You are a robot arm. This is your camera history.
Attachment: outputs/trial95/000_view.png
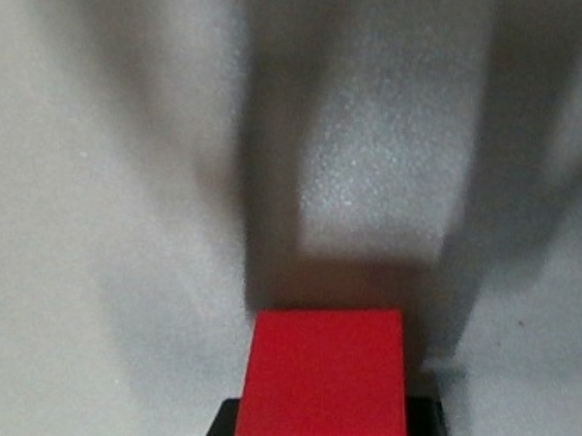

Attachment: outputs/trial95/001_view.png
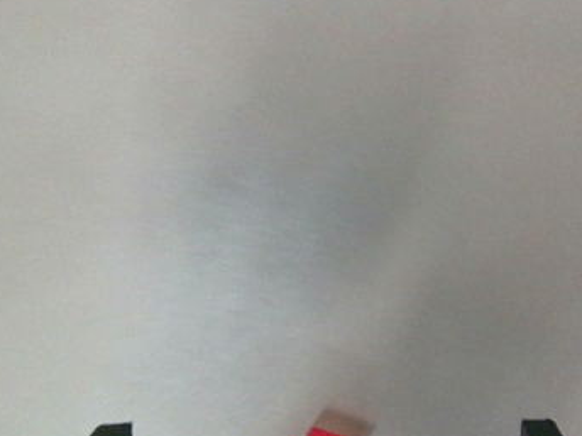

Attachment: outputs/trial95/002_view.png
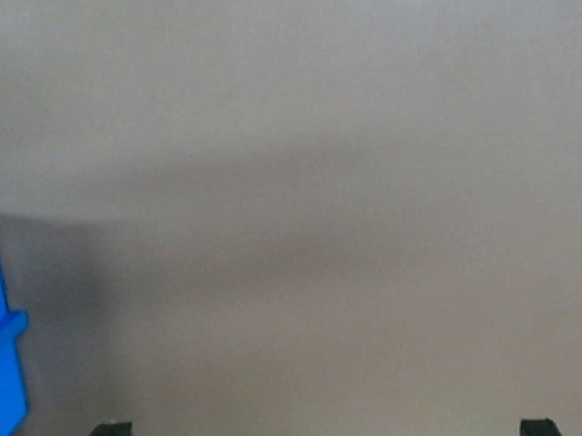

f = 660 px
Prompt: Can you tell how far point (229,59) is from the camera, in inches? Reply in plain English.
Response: From where the picture was taken, point (229,59) is about 25.9 inches away.

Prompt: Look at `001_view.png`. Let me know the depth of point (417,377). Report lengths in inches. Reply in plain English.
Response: Point (417,377) appears at a camera distance of 15.1 inches.

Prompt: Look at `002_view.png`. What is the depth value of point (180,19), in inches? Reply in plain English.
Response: Looking through the camera, point (180,19) is about 25.7 inches away.

